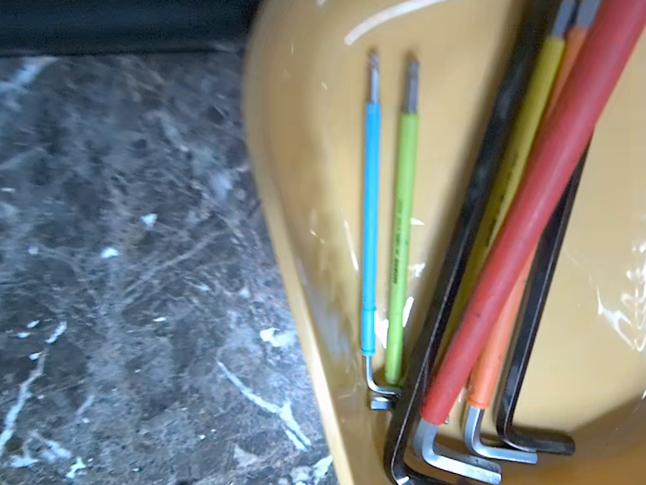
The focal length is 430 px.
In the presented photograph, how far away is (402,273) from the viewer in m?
0.195

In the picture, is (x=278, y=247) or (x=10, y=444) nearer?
(x=278, y=247)

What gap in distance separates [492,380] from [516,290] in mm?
41

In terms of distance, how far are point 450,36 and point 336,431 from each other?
144 mm

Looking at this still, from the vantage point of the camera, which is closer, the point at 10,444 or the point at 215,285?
the point at 215,285

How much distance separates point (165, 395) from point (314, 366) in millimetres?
134

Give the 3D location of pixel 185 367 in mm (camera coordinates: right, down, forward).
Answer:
(-75, 64, 233)

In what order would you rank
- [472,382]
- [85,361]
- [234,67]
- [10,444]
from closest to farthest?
[234,67] → [472,382] → [85,361] → [10,444]

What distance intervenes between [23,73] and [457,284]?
20.8 centimetres

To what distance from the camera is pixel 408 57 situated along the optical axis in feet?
0.565

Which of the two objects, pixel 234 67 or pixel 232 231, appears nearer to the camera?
pixel 234 67

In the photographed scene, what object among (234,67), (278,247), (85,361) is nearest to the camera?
(278,247)

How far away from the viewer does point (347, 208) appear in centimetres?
19.3

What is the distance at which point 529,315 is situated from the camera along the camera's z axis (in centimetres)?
19.4

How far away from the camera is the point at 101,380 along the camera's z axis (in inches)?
9.45

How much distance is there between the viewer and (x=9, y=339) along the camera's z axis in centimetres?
23.5

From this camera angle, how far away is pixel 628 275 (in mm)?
196

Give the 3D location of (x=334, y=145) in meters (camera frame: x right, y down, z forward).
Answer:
(0.005, -0.038, 0.185)

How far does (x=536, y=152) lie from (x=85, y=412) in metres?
0.263

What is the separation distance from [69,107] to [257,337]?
0.133 metres

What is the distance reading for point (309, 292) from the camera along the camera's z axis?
14.5cm

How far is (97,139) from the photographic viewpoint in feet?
0.648

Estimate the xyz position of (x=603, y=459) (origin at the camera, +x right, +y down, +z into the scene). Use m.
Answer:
(0.141, 0.102, 0.218)
